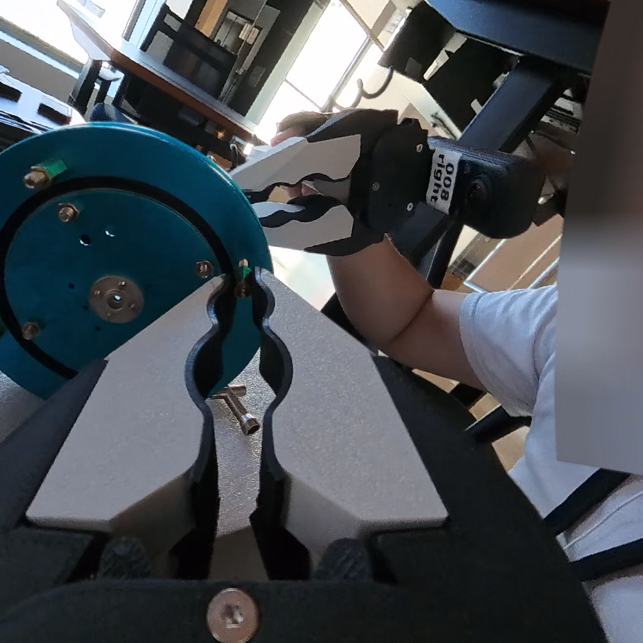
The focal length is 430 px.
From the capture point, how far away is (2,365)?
0.149 metres

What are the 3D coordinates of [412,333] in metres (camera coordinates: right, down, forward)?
(0.095, 0.012, 0.504)

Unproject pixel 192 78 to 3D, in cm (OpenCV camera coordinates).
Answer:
(-68.8, -128.6, 218.2)

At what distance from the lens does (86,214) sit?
0.427 feet

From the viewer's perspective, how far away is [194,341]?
0.318 feet

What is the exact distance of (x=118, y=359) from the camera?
3.51 inches

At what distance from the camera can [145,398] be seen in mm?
81

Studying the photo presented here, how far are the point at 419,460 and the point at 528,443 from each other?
39.2cm

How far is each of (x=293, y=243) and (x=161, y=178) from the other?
5.96 inches

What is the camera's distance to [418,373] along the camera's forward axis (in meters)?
1.591

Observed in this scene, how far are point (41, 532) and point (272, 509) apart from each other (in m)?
0.037

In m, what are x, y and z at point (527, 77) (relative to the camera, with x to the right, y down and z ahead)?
(0.268, -0.329, 0.635)

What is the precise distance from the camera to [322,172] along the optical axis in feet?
0.879

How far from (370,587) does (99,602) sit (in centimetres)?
3.3

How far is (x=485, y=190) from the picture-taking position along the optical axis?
27.1 centimetres

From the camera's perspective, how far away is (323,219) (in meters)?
0.285
